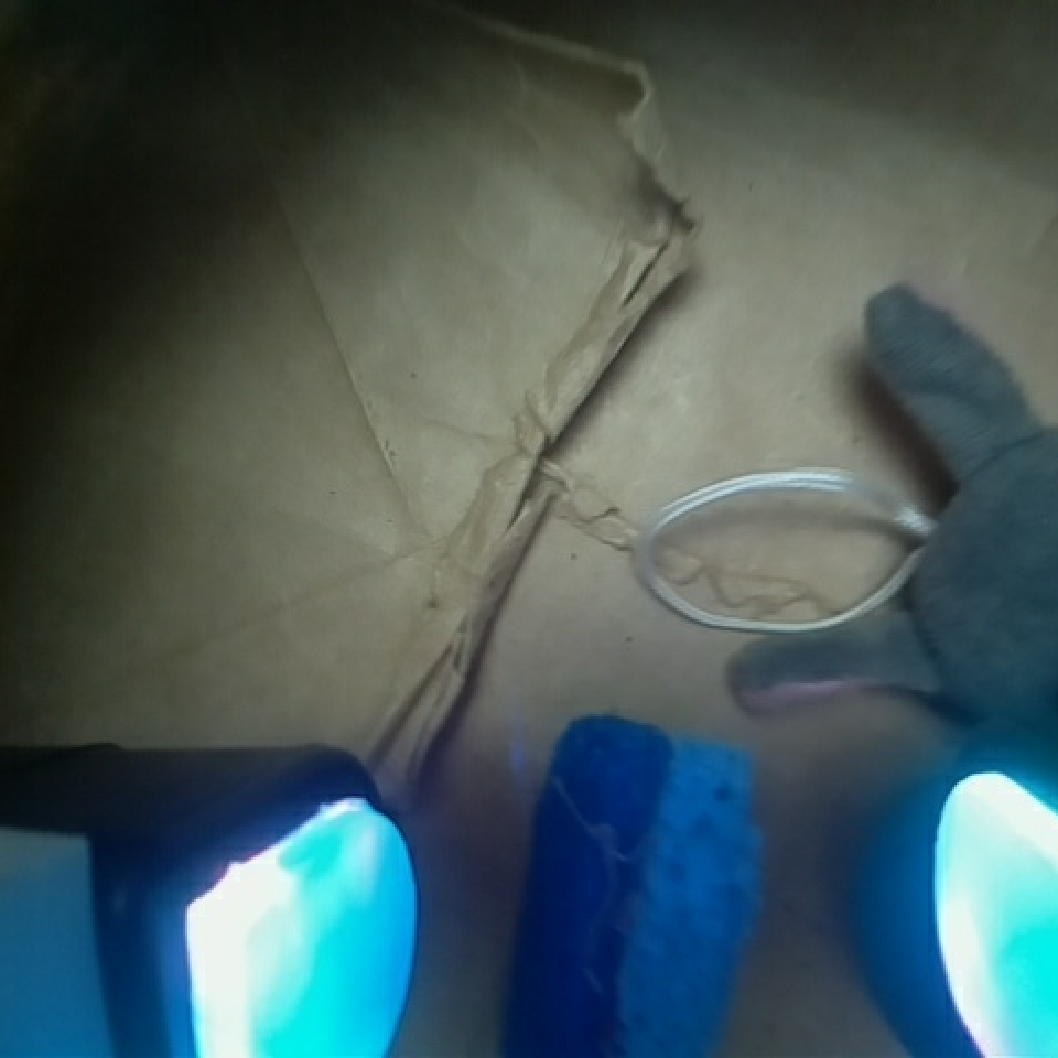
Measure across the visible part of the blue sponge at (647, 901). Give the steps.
True size ≈ 2.9 cm
Endpoints: (528, 882), (752, 919)
Size in pixels = √((752 - 528)² + (919 - 882)²) = 227 px
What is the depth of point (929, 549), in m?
0.091
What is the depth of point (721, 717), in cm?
10.5
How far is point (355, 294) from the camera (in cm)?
10.2
